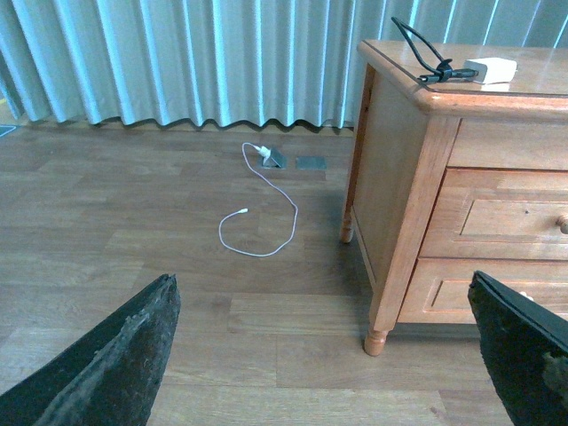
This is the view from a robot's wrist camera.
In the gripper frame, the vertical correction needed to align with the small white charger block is 1.4 cm up.
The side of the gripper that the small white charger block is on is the right.
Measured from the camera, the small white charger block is 41.1 cm away.
